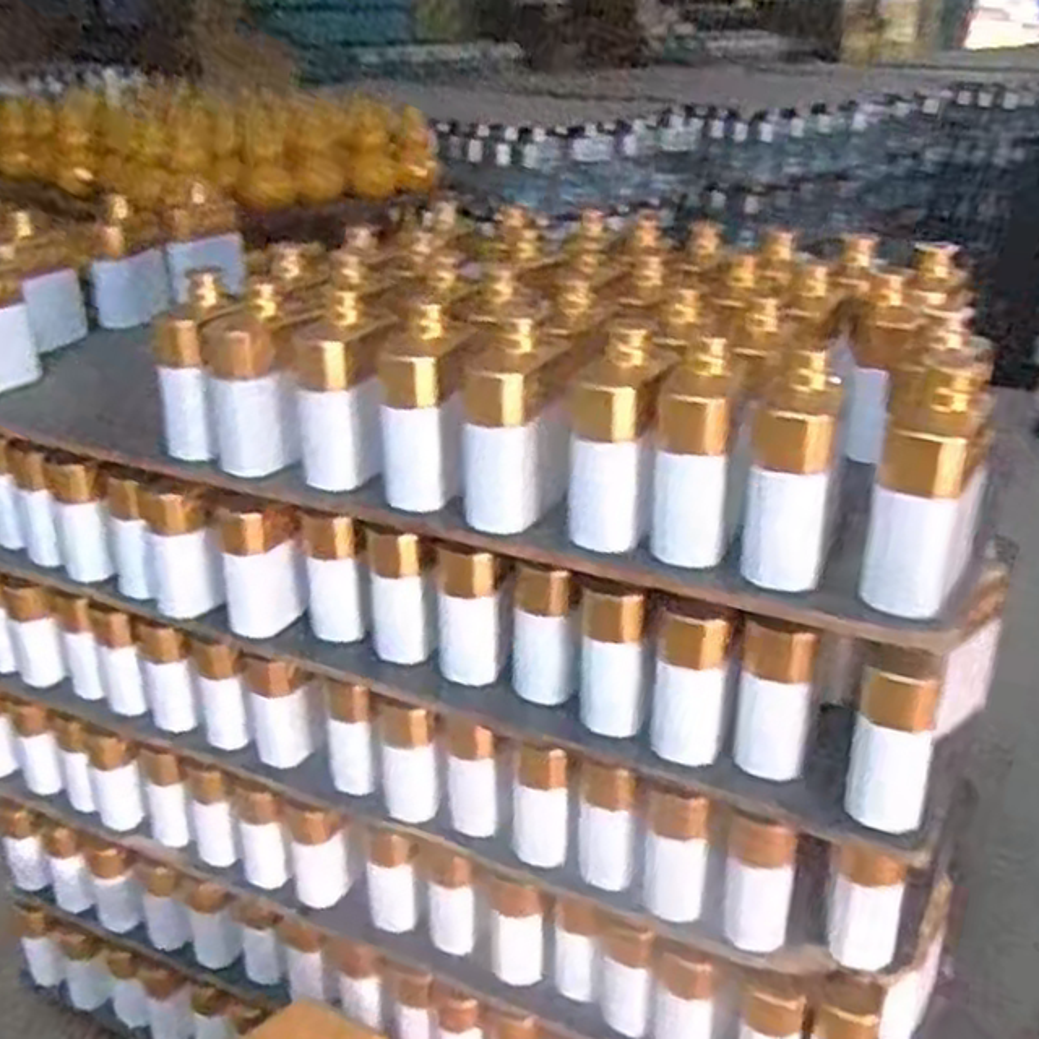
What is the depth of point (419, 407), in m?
0.88
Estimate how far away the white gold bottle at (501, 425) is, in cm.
87.8
